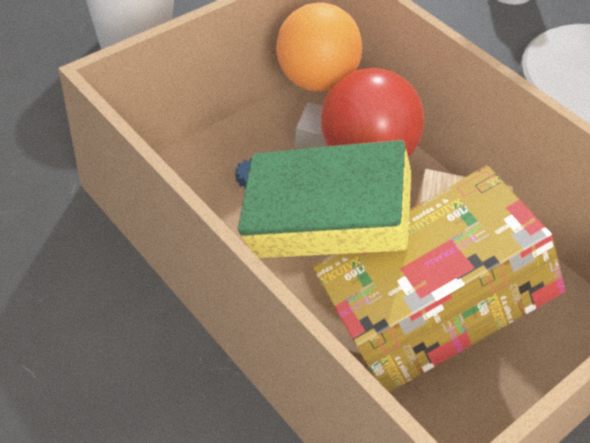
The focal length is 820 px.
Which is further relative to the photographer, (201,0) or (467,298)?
(201,0)

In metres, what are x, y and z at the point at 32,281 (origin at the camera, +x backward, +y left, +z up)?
(-0.595, 0.192, -0.044)

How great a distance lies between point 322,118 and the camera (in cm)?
62.8

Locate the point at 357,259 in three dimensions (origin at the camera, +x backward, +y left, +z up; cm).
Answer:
(-52.1, -4.0, -2.4)

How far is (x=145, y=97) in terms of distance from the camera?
631mm

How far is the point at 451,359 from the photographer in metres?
0.575

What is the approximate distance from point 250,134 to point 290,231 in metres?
0.215

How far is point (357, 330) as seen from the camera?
0.487 metres

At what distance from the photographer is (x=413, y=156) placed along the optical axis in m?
0.701

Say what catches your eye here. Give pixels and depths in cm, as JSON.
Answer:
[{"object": "sponge", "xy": [327, 200], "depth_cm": 51.1}, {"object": "box", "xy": [444, 279], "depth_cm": 48.8}]

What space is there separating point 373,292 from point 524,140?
19.1cm

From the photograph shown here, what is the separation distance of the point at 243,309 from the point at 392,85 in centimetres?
20.9

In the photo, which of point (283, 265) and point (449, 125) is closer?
point (283, 265)

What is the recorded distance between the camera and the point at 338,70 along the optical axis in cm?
62.9

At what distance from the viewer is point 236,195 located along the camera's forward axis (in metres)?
0.659

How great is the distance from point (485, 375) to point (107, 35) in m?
0.435

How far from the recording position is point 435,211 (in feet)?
1.714
